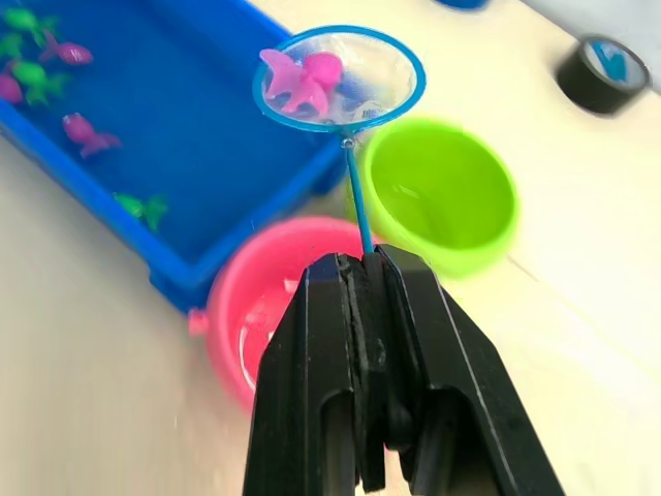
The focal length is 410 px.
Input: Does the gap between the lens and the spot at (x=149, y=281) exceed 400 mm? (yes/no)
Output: no
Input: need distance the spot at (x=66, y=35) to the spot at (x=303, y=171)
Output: 239 mm
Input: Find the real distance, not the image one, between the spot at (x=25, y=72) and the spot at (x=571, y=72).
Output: 543 mm
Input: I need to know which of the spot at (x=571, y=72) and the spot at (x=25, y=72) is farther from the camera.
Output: the spot at (x=571, y=72)
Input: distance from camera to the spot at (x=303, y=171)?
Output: 266 mm
